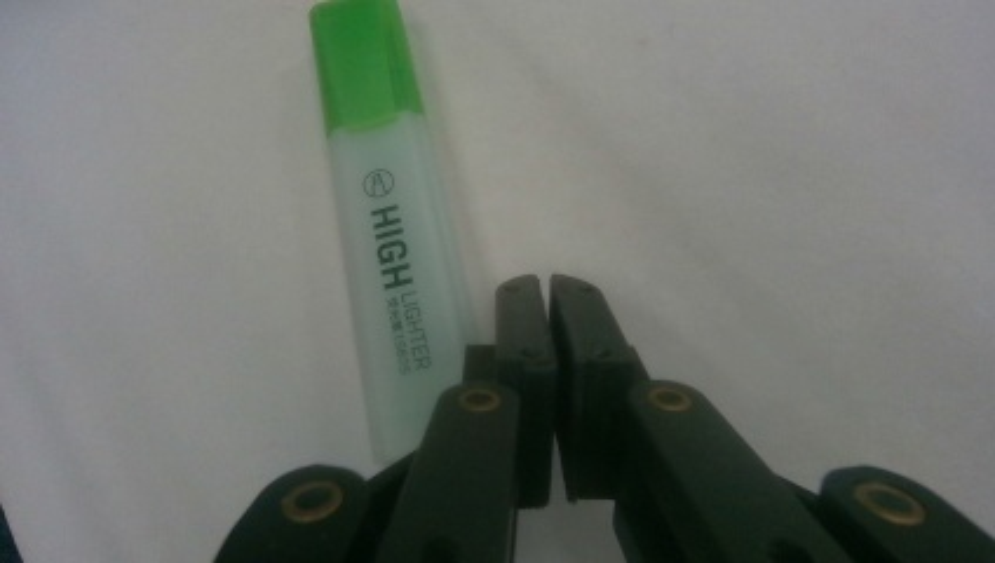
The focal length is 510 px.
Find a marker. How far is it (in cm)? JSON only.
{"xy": [411, 322], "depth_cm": 11.2}
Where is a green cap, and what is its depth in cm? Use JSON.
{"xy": [367, 83], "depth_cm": 12.1}
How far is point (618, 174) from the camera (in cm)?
12.5
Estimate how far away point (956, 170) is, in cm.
11.9
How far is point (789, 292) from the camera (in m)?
0.11
